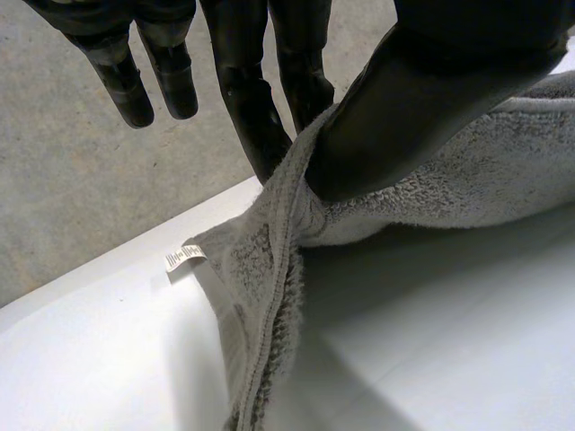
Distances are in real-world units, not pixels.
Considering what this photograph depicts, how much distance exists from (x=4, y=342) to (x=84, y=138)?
328mm

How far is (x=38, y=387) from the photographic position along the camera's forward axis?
0.919ft

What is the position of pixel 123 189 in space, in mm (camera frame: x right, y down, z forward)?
(-287, -51, 611)

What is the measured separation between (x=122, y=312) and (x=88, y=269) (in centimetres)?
26.0

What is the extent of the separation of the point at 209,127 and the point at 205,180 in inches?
3.81

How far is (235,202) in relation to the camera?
588 mm

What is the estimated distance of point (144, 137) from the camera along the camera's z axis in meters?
0.608

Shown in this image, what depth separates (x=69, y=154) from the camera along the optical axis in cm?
56.8

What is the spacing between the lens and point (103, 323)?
0.343 meters

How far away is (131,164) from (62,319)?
0.308m

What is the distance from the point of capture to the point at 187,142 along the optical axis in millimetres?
639

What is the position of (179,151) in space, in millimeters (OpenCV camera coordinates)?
(-197, -122, 636)

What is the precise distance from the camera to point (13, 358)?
33.7 centimetres

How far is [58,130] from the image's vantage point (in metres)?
0.555

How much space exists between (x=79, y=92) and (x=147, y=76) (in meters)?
0.108

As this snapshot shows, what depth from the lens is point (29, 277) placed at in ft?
1.900

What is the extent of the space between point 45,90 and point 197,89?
231 mm

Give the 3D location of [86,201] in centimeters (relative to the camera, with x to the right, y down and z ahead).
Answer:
(-34.0, -2.9, 59.2)
